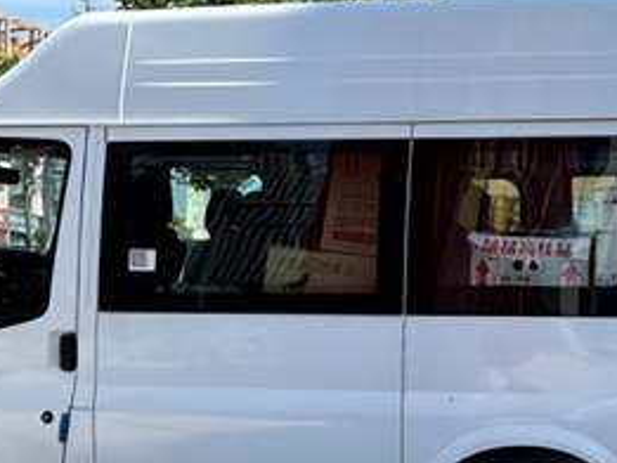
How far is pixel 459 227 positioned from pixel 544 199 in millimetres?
383

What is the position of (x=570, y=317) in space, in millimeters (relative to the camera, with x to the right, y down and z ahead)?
(1101, 362, 7623)

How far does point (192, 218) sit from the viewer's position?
8142mm

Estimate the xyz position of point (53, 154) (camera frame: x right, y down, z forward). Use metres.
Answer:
(-1.15, -0.35, 8.30)

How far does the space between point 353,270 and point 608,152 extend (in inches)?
47.5

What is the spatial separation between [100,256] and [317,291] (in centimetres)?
102

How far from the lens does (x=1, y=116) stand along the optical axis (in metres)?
8.39

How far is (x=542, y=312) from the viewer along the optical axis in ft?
25.2

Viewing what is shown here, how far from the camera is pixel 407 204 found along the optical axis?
7.89 m

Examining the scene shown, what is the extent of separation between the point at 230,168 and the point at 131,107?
549 mm

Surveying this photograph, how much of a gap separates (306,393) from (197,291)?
2.23 ft

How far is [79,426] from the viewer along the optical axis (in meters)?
8.16

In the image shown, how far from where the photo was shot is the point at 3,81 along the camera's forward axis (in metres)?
8.39

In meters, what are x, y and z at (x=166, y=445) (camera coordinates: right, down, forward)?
(-0.62, 0.94, 8.03)

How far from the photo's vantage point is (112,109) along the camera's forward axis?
828 cm

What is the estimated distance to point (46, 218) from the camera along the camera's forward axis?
8.30 meters

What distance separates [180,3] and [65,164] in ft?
91.5

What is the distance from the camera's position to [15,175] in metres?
8.40
